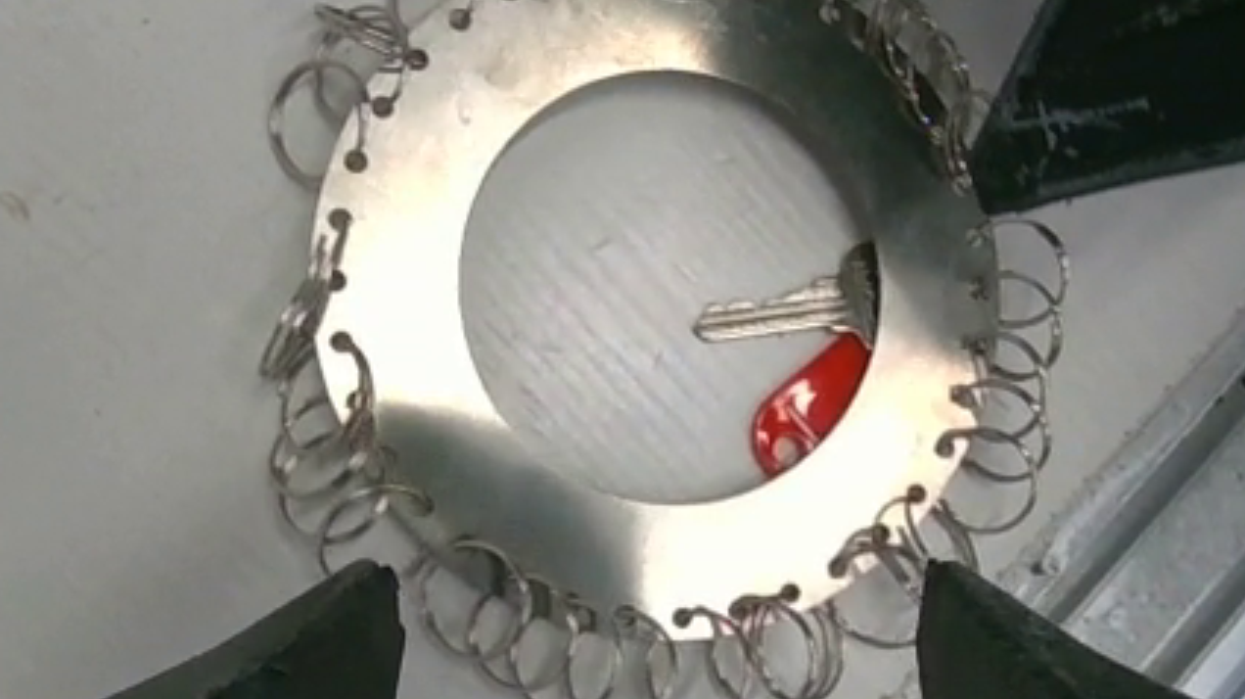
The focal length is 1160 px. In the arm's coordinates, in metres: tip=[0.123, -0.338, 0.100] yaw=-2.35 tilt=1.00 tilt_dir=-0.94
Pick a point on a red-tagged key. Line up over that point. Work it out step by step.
Red-tagged key: at (800, 415)
Going straight down, the gripper lands at: (566, 574)
Error right in the picture ~ 0.049 m
Error up in the picture ~ 0.033 m
Picture right, in the arm's axes = (cos(yaw), sin(yaw)) = (cos(-2.35), sin(-2.35)) = (-0.703, -0.711)
Picture up, in the arm's axes = (-sin(yaw), cos(yaw)) = (0.711, -0.703)
Move = error right * picture right + error up * picture up = 0.049 * (-0.703, -0.711) + 0.033 * (0.711, -0.703) = (-0.011, -0.058) m
Target = tip + move = (0.123, -0.338) + (-0.011, -0.058) = (0.112, -0.396) m
Distance to move = sqrt((-0.011)**2 + (-0.058)**2) = 0.059 m
Lined up already (within 0.02 m)? 0.059 >= 0.02, so no
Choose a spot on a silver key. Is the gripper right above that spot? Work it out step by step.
Silver key: at (841, 301)
Going straight down, the gripper lands at: (566, 574)
Error right in the picture ~ 0.057 m
Error up in the picture ~ 0.058 m
Picture right, in the arm's axes = (cos(yaw), sin(yaw)) = (cos(-2.35), sin(-2.35)) = (-0.703, -0.711)
Picture up, in the arm's axes = (-sin(yaw), cos(yaw)) = (0.711, -0.703)
Move = error right * picture right + error up * picture up = 0.057 * (-0.703, -0.711) + 0.058 * (0.711, -0.703) = (0.001, -0.081) m
Target = tip + move = (0.123, -0.338) + (0.001, -0.081) = (0.124, -0.419) m
Distance to move = sqrt(0.001**2 + (-0.081)**2) = 0.081 m
Lined up (within 0.02 m)? 0.081 >= 0.02, so no
